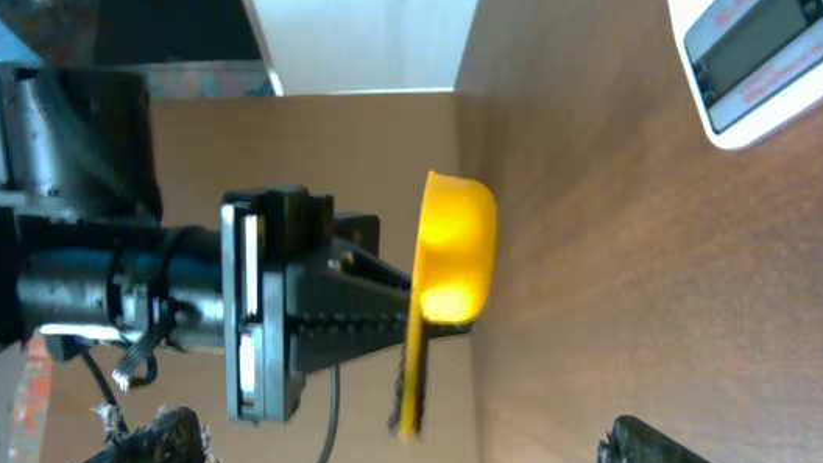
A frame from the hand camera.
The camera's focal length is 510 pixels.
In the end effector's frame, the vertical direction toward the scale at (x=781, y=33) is up.
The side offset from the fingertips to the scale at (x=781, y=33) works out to 14.6 cm to the right.
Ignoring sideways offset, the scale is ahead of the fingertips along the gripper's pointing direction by 14.4 cm.
